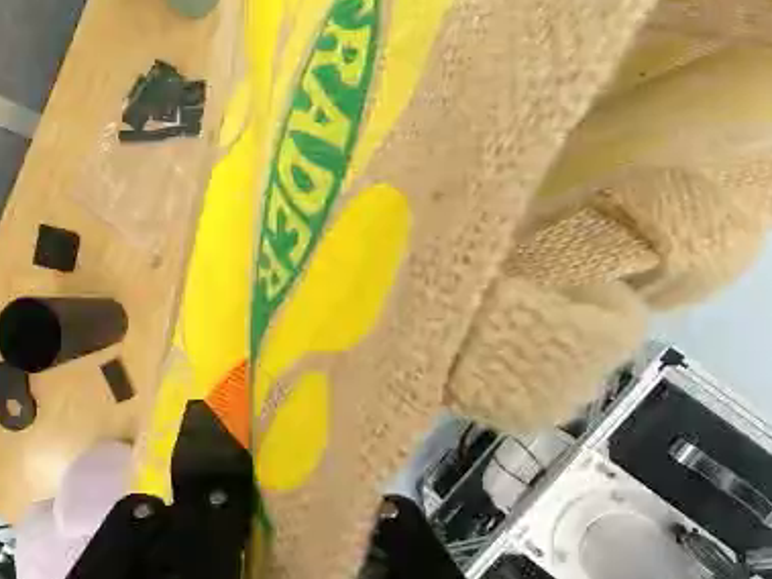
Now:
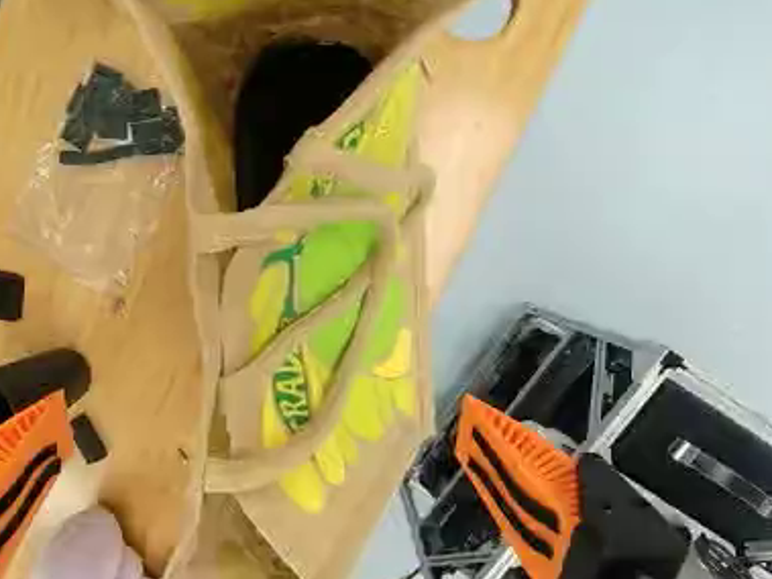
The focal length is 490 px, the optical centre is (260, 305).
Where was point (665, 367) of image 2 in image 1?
[664, 364]
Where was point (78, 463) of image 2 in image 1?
[108, 400]
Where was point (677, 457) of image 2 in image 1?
[680, 459]
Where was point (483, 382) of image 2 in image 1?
hidden
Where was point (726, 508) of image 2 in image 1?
[730, 514]
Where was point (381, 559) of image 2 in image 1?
hidden
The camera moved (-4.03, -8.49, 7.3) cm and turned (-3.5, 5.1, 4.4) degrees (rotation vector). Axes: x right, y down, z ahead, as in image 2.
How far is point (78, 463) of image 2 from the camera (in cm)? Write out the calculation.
Match in image 1: (108, 400)
Lens distortion: small
Without the rotation = (108, 400) rotated by (3.5, -5.1, -4.4) degrees = (68, 385)
Disparity in y = 385 − 463 = -78 px
Pixels from centre = 385 − 305 = 80 px
Depth = (focal length × move down − pixels from centre × move ahead) ÷ disparity = (490 × (-8.49) − 80 × 7.3) ÷ (-78) = (-4160.1 − 584) ÷ (-78) = -4744.1 ÷ (-78) = 60.8 cm
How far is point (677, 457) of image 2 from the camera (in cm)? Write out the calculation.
Match in image 1: (680, 459)
Lens distortion: too large to triangulate
Depth by eye ≈ 70.0 cm
